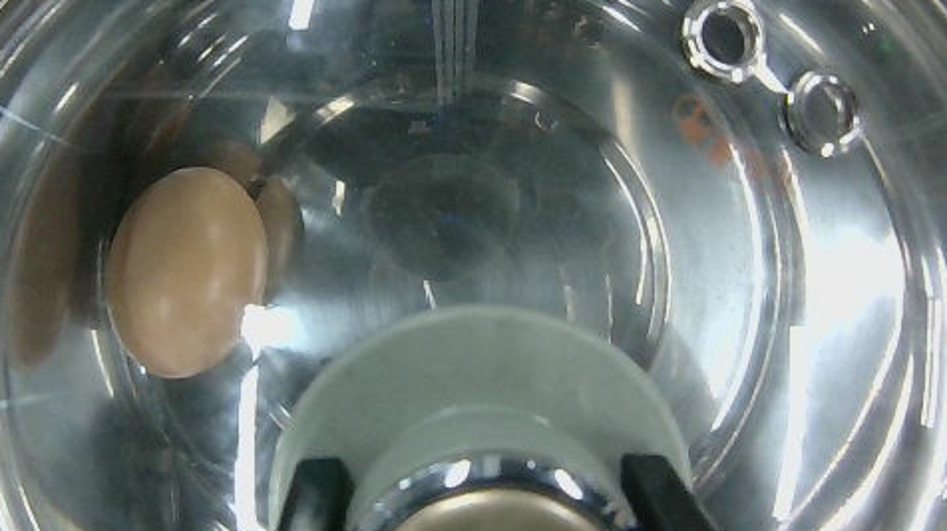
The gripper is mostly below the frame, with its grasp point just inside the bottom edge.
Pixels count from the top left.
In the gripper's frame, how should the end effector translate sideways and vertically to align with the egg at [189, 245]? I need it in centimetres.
Left: 7.0 centimetres, up: 3.0 centimetres.
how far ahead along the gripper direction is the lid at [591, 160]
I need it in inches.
About 4.3 inches.
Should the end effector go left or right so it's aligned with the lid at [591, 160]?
Right.
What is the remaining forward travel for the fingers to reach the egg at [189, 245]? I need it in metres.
About 0.085 metres.
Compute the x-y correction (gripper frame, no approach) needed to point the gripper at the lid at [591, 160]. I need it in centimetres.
Right: 3.9 centimetres, up: 5.0 centimetres.
